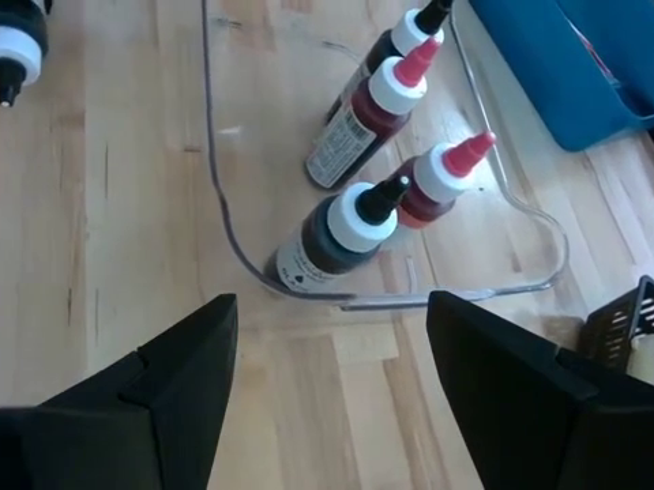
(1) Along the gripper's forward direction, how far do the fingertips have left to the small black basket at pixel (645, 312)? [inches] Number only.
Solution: 6.9
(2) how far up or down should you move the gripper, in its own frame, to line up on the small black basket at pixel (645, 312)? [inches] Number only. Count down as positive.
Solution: +3.9
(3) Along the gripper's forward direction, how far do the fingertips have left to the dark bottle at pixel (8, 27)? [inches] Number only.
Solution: 6.0
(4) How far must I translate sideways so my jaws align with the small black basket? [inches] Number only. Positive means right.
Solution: +9.1
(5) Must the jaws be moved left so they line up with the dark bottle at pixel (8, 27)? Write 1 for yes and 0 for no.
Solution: 1
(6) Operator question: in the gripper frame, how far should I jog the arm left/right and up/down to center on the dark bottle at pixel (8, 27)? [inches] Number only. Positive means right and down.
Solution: (-6.4, -3.1)
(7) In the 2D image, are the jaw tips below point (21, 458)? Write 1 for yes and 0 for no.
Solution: 0
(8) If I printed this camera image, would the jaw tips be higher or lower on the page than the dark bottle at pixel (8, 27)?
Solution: lower
